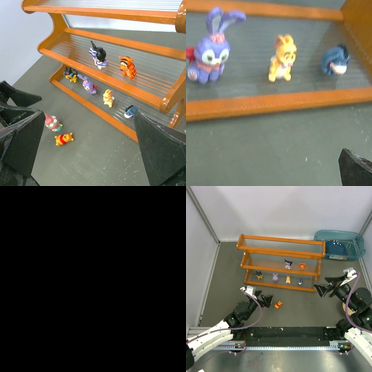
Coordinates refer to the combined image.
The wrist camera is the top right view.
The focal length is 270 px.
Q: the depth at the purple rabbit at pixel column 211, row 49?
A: 26.1 centimetres
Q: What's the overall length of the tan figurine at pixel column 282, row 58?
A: 5.4 centimetres
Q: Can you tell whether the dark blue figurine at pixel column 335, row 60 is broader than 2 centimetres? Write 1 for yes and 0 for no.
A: 1
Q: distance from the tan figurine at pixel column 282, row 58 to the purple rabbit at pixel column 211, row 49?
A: 8.6 centimetres
